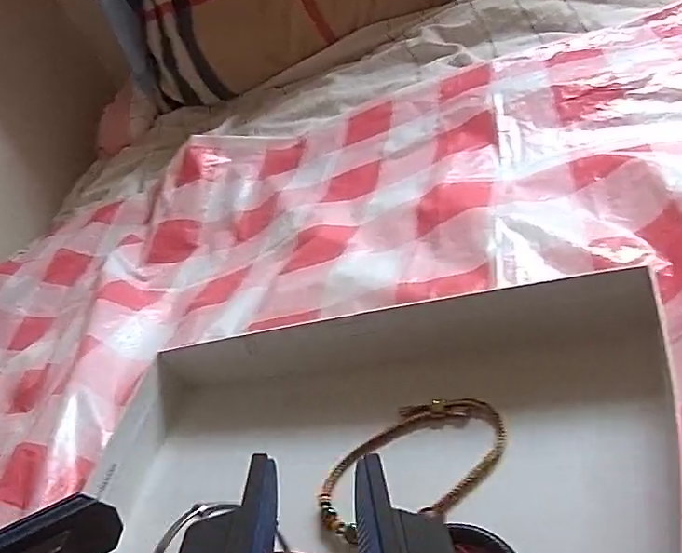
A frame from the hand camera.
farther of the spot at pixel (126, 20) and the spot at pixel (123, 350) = The spot at pixel (126, 20).
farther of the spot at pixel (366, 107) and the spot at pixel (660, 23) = The spot at pixel (366, 107).
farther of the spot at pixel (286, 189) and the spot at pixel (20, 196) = The spot at pixel (20, 196).
